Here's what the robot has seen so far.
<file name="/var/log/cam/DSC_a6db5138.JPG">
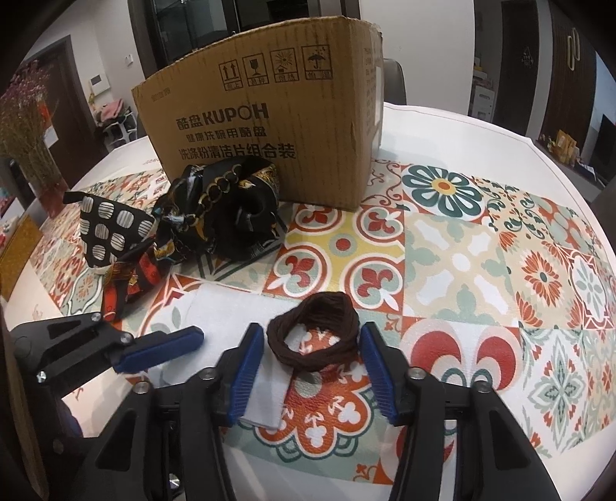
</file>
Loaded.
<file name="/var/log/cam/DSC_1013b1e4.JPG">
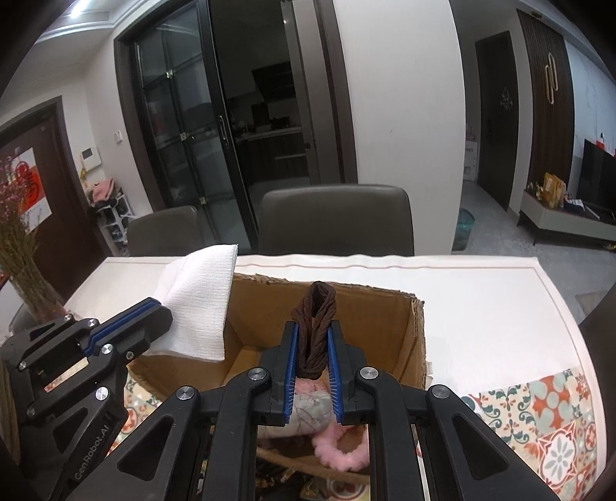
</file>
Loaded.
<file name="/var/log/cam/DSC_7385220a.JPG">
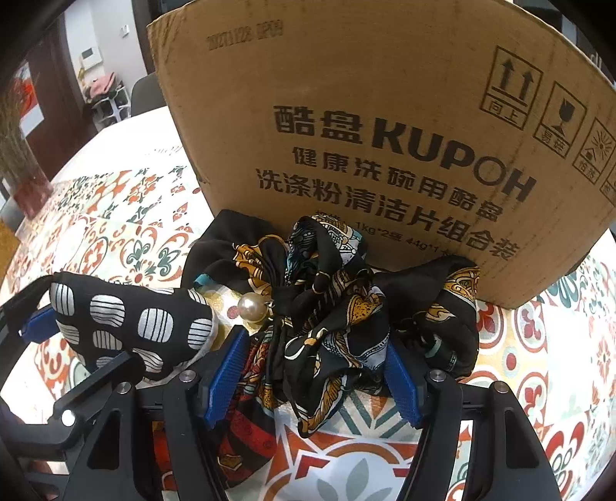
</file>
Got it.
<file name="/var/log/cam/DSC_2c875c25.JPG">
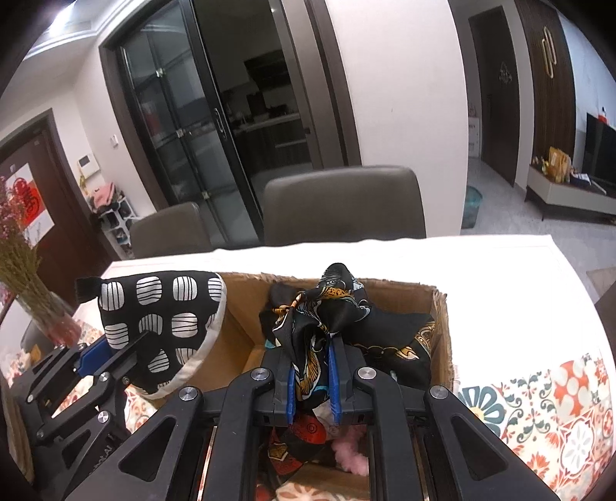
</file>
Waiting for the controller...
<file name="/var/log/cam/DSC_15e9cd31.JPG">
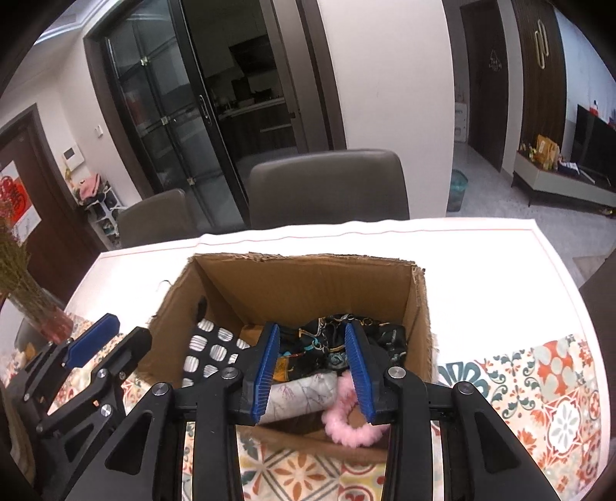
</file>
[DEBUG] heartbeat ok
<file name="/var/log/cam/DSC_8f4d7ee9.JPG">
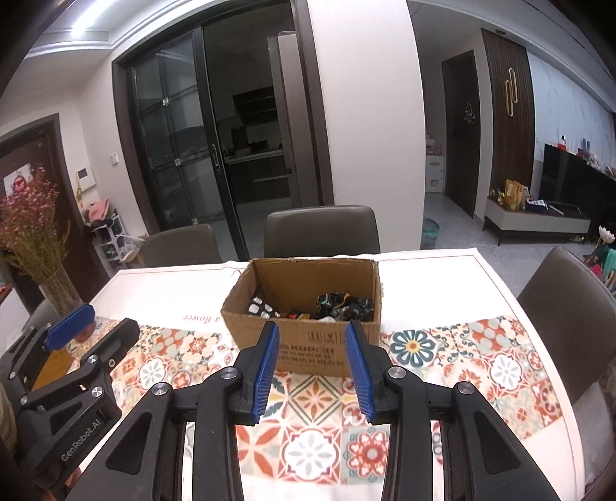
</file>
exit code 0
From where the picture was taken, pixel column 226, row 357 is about 0.44 m away.
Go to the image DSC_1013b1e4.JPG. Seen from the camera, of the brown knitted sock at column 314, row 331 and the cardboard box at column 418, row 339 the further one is the cardboard box.
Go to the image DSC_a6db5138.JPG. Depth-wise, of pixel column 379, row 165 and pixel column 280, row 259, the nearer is pixel column 280, row 259.
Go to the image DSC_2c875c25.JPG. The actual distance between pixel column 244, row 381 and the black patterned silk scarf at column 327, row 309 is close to 0.05 m.
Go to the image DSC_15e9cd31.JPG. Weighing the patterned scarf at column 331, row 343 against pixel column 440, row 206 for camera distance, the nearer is the patterned scarf at column 331, row 343.
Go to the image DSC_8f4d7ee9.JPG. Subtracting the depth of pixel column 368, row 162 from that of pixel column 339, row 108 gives -0.17 m.
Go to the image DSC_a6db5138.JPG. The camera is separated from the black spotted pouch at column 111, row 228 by 0.17 m.
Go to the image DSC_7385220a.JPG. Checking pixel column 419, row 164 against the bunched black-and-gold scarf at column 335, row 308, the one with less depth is pixel column 419, row 164.
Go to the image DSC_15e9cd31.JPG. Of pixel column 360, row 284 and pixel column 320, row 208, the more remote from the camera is pixel column 320, row 208.
